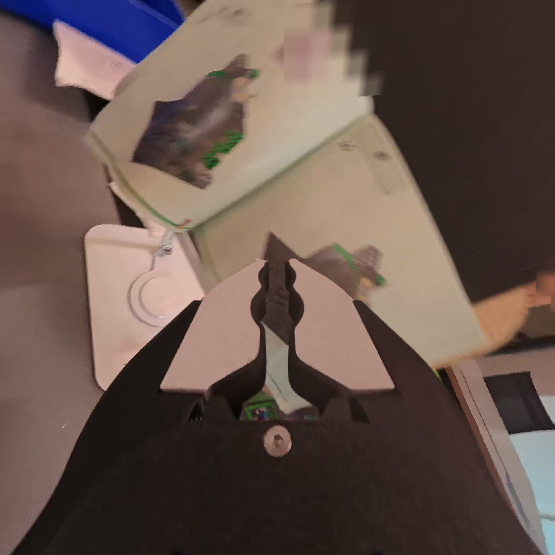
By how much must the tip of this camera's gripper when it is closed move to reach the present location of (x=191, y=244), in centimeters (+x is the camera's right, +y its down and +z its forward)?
(-7.8, -2.2, 6.7)

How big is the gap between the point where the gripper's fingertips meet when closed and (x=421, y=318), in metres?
0.126

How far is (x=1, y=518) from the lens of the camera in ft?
0.632

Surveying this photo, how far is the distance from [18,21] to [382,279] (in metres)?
0.630

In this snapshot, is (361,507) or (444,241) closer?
(361,507)

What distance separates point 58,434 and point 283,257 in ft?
0.926

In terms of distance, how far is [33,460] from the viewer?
8.44 inches

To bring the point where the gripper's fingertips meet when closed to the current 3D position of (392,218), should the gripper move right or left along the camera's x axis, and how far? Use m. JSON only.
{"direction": "right", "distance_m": 0.088}

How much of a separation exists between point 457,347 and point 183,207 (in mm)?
243

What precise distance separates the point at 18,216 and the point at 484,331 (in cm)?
47.8

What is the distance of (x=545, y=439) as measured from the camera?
10.389 feet

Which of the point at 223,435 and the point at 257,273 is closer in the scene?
the point at 223,435

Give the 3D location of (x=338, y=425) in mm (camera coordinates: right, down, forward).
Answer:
(14, 33, 52)

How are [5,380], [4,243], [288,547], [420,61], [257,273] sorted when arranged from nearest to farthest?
[288,547] < [257,273] < [420,61] < [5,380] < [4,243]

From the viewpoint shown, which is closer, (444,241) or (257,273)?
(257,273)

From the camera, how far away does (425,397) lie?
6.2 centimetres

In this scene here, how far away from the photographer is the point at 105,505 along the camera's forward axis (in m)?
0.041

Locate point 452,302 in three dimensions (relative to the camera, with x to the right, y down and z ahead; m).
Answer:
(0.133, 0.019, 0.177)

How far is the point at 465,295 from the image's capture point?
0.176 metres

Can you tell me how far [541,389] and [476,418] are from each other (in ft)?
10.871

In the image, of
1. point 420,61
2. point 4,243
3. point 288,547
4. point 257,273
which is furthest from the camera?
point 4,243

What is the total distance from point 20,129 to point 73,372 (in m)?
0.318

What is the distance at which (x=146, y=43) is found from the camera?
0.436 metres

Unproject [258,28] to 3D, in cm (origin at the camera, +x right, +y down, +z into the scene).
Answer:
(-1.5, -19.6, 18.3)

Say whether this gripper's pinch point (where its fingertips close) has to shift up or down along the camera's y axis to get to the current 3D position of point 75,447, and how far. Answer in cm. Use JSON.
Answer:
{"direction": "down", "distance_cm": 4.6}

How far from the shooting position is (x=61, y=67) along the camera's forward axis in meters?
0.300

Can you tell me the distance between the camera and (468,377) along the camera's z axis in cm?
138.2
